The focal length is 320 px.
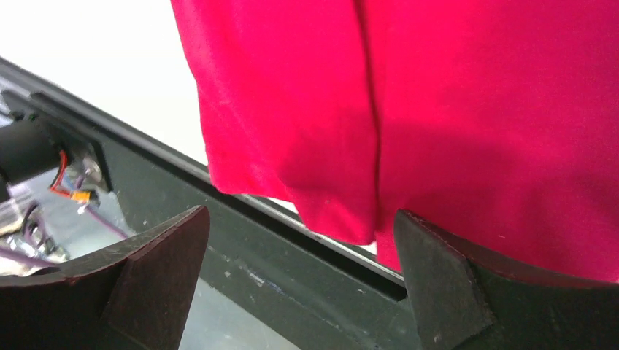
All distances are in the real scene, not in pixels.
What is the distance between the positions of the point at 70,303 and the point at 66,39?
0.277 meters

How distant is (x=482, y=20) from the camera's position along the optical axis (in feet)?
0.324

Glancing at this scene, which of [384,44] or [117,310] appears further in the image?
[384,44]

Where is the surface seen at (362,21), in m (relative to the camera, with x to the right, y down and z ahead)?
(0.021, -0.059, 0.120)

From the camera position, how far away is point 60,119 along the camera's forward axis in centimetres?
32.6

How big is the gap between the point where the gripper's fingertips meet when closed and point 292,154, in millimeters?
32

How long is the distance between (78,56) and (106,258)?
0.248 m

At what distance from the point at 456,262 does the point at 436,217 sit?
0.055 meters

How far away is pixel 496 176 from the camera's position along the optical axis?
0.120 meters

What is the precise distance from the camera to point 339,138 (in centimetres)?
14.9

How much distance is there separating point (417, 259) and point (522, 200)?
46mm

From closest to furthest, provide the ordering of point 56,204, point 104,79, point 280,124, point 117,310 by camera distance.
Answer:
point 117,310
point 280,124
point 104,79
point 56,204

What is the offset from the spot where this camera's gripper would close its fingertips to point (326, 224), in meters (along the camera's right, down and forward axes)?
(0.013, 0.008, 0.014)

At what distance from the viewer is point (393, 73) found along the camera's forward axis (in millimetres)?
121

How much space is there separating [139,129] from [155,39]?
0.294 feet

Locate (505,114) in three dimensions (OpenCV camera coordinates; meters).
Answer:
(0.069, -0.021, 0.109)

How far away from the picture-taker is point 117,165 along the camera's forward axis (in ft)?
1.019

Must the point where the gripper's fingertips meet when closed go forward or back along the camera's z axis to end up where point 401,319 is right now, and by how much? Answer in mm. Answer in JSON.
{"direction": "forward", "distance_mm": 42}

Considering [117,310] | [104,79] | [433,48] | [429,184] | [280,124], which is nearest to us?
[117,310]

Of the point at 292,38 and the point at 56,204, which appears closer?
the point at 292,38

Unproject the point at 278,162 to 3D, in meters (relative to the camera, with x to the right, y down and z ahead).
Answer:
(-0.015, -0.006, 0.167)

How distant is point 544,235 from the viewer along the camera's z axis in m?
0.118

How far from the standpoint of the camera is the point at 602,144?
3.83 inches

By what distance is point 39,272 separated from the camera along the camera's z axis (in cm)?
7.0

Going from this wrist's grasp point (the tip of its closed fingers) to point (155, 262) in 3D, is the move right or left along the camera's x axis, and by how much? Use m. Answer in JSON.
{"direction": "left", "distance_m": 0.042}

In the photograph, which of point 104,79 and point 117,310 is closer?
point 117,310
